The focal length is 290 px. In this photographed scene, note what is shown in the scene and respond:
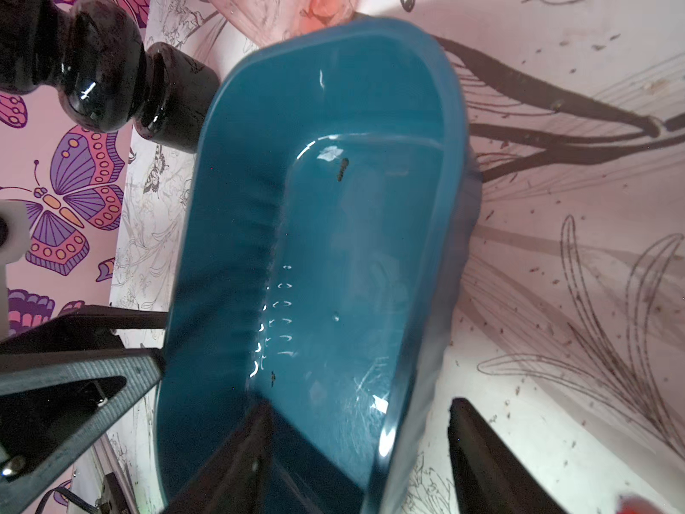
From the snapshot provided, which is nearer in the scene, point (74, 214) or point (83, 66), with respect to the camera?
point (83, 66)

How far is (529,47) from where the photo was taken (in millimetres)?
122

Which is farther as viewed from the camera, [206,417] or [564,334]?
[206,417]

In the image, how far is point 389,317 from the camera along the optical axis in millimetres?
151

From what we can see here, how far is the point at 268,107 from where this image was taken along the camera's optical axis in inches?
6.66

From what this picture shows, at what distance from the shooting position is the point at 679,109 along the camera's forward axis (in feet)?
0.30

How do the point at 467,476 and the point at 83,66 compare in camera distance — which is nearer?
the point at 467,476

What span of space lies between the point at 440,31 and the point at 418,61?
80mm

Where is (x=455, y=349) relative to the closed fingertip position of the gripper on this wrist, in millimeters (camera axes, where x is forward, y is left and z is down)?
(41, -48, -7)

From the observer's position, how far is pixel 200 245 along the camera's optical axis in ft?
0.58

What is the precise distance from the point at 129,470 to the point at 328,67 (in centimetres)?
53.0

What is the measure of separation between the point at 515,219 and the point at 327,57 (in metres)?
0.11

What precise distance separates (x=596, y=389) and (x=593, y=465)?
0.03m

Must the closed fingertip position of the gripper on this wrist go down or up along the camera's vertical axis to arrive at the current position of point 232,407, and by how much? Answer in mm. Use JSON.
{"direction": "down", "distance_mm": 46}

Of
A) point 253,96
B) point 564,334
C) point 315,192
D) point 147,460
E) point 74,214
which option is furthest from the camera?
point 74,214

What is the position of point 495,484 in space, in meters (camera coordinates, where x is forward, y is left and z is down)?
(0.066, -0.036, 0.049)

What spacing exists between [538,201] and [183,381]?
0.680ft

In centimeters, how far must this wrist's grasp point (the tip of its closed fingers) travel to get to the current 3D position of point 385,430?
1.0

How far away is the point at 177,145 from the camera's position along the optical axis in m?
0.32

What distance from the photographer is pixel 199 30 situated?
354mm

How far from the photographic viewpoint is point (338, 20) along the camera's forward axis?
201 mm

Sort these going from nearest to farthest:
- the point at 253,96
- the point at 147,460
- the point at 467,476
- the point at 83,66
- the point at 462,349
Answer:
the point at 467,476, the point at 462,349, the point at 253,96, the point at 83,66, the point at 147,460

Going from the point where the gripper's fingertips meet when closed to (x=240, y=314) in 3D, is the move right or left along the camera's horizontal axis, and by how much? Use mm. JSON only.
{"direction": "left", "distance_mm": 75}

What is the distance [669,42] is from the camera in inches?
3.68

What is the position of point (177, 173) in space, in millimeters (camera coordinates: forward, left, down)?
(370, 202, -97)

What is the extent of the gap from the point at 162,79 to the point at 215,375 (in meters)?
0.25

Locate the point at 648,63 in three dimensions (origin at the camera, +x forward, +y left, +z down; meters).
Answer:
(0.097, -0.112, -0.066)
